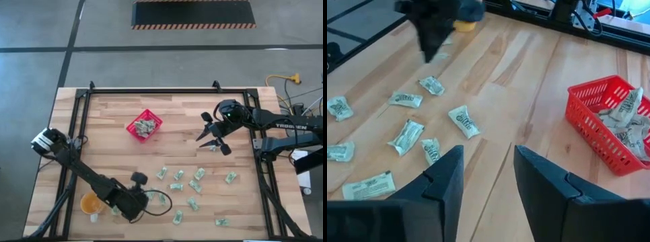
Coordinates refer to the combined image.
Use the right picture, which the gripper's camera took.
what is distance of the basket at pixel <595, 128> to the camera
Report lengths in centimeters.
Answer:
32.3 centimeters.
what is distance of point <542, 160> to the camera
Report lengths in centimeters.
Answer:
8.7 centimeters.
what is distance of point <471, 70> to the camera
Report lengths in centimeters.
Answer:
44.2 centimeters.
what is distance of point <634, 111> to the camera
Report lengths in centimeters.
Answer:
34.0 centimeters.
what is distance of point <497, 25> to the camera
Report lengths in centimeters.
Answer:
57.4 centimeters.
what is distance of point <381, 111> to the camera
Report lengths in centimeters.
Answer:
34.7 centimeters.
